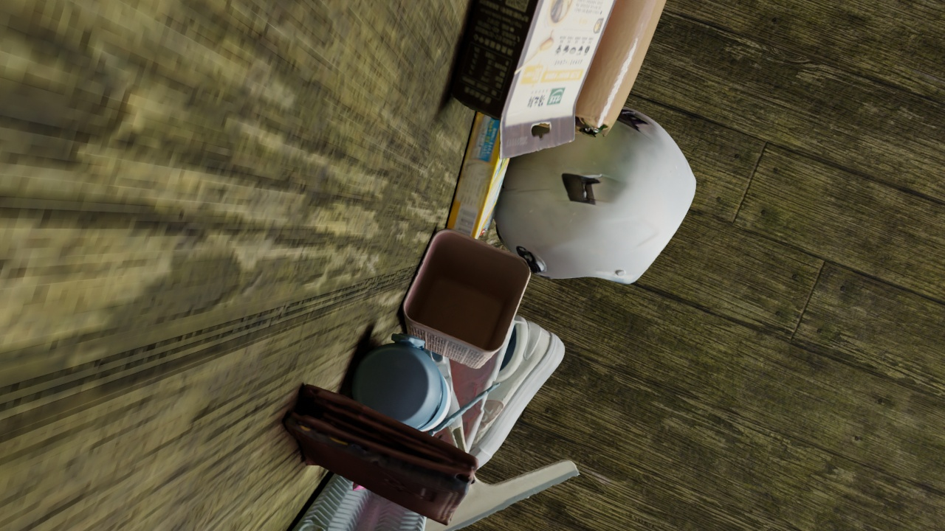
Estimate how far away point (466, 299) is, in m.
0.57
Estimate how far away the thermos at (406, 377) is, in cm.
54.7
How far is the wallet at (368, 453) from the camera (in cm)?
39.1
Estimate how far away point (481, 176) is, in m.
0.61
